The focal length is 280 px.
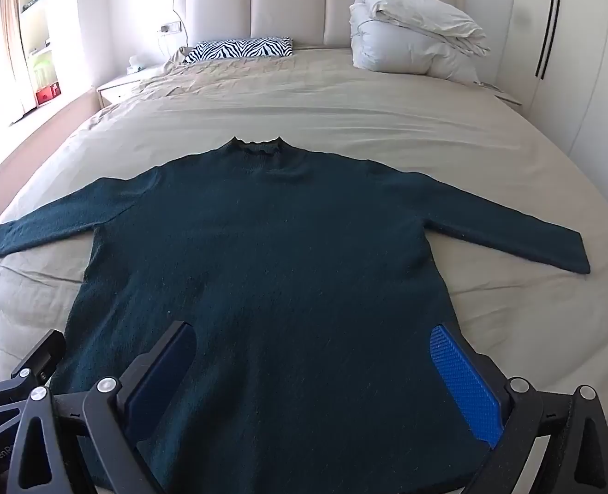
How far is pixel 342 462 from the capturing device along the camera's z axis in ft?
0.715

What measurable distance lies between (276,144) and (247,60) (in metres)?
1.336

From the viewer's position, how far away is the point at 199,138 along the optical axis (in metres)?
0.709

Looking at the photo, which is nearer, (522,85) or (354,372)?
(354,372)

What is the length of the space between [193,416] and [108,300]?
0.708ft

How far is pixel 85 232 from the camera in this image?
17.51 inches

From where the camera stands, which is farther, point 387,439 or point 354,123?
point 354,123

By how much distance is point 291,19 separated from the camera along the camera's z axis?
145.7 centimetres

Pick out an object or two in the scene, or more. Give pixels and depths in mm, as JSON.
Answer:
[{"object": "dark green sweater", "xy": [270, 259], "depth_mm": 401}]

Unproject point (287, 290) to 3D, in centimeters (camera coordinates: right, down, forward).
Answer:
(-2.2, 5.6, 36.6)

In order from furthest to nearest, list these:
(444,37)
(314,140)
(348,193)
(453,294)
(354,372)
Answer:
(444,37) > (314,140) > (348,193) > (453,294) > (354,372)

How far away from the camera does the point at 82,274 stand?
37.3cm

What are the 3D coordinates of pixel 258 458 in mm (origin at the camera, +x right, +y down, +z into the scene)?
(-47, 207, 221)

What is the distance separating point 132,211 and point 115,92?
1937 millimetres

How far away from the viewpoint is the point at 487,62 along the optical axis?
1569 mm

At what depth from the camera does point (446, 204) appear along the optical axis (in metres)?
0.490

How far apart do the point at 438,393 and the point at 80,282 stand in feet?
1.761

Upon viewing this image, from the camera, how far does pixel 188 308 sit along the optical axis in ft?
1.112
